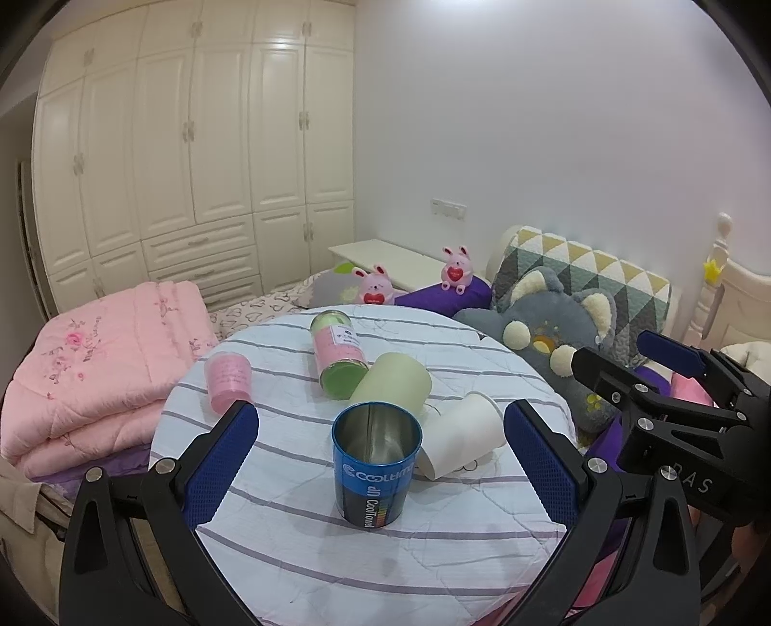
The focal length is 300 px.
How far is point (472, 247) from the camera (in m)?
1.404
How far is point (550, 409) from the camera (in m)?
0.342
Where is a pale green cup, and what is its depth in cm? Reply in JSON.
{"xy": [392, 383], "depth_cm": 30.9}
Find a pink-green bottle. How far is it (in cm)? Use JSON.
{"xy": [338, 354], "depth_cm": 36.1}
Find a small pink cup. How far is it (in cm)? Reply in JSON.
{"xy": [228, 381], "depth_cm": 32.1}
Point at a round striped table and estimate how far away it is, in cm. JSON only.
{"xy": [299, 554], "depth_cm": 18.9}
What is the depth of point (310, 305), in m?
1.404
